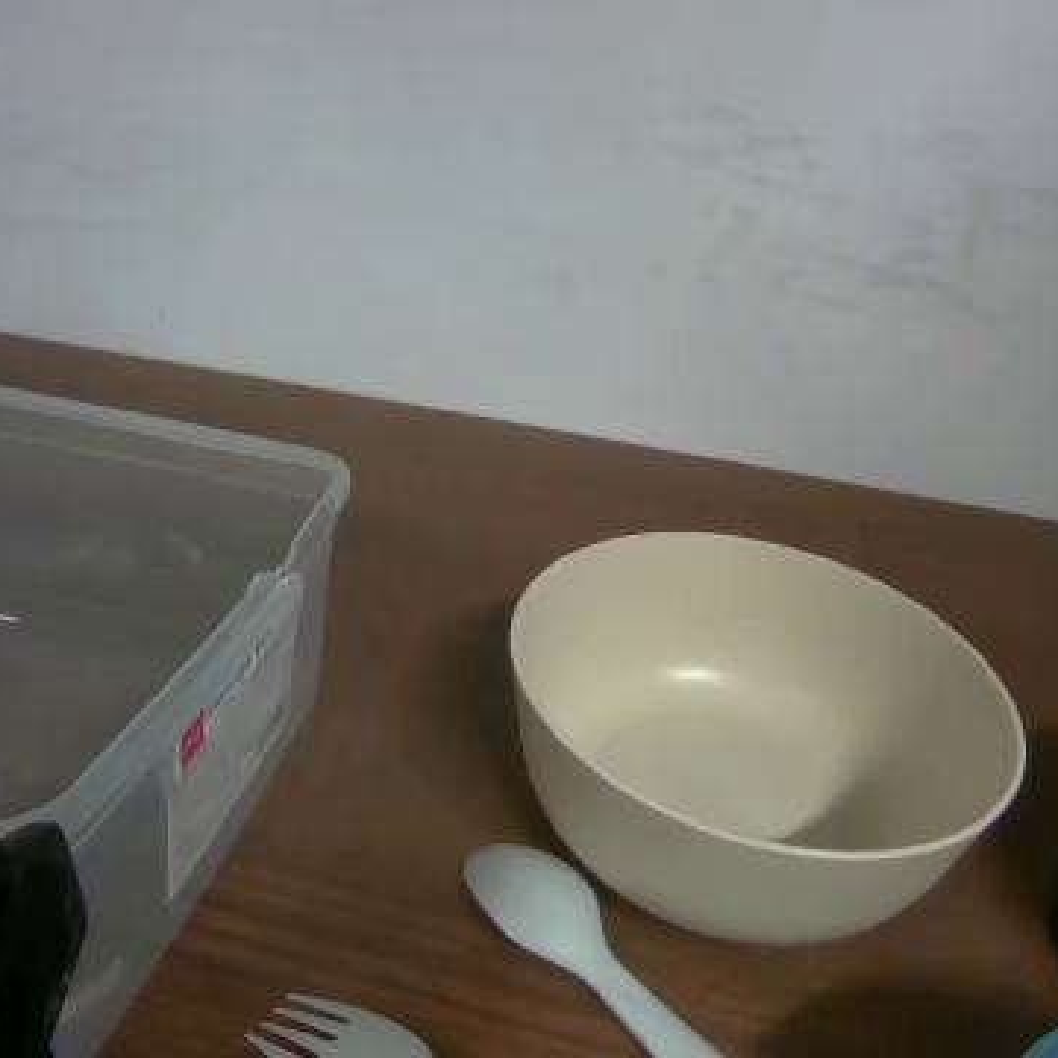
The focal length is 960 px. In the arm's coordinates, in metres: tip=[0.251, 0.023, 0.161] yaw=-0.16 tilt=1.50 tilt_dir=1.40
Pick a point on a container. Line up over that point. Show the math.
Container: pixel (30, 648)
Where the gripper would land: below the image
Offset right in the image ~ -0.183 m
Offset up in the image ~ 0.236 m
Image right, in the arm's axes = (cos(yaw), sin(yaw)) = (cos(-0.16), sin(-0.16)) = (0.987, -0.159)
Image up, in the arm's axes = (-sin(yaw), cos(yaw)) = (0.159, 0.987)
Move = offset right * image right + offset up * image up = -0.183 * (0.987, -0.159) + 0.236 * (0.159, 0.987) = (-0.143, 0.262) m
New position = tip + move = (0.251, 0.023) + (-0.143, 0.262) = (0.108, 0.285) m
Length of the move = sqrt((-0.143)**2 + 0.262**2) = 0.298 m
Lined up to begin with (within 0.02 m)? 0.298 >= 0.02, so no
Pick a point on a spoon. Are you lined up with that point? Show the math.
Spoon: pixel (533, 894)
Where the gripper would land: below the image
Offset right in the image ~ 0.016 m
Offset up in the image ~ 0.137 m
Image right, in the arm's axes = (cos(yaw), sin(yaw)) = (cos(-0.16), sin(-0.16)) = (0.987, -0.159)
Image up, in the arm's axes = (-sin(yaw), cos(yaw)) = (0.159, 0.987)
Move = offset right * image right + offset up * image up = 0.016 * (0.987, -0.159) + 0.137 * (0.159, 0.987) = (0.038, 0.133) m
New position = tip + move = (0.251, 0.023) + (0.038, 0.133) = (0.289, 0.156) m
Length of the move = sqrt(0.038**2 + 0.133**2) = 0.138 m
Lined up (within 0.02 m)? 0.138 >= 0.02, so no
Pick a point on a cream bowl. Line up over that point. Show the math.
Cream bowl: pixel (774, 745)
Where the gripper would land: below the image
Offset right in the image ~ 0.112 m
Offset up in the image ~ 0.224 m
Image right, in the arm's axes = (cos(yaw), sin(yaw)) = (cos(-0.16), sin(-0.16)) = (0.987, -0.159)
Image up, in the arm's axes = (-sin(yaw), cos(yaw)) = (0.159, 0.987)
Move = offset right * image right + offset up * image up = 0.112 * (0.987, -0.159) + 0.224 * (0.159, 0.987) = (0.146, 0.203) m
New position = tip + move = (0.251, 0.023) + (0.146, 0.203) = (0.397, 0.226) m
Length of the move = sqrt(0.146**2 + 0.203**2) = 0.250 m
Lined up to begin with (within 0.02 m)? 0.250 >= 0.02, so no
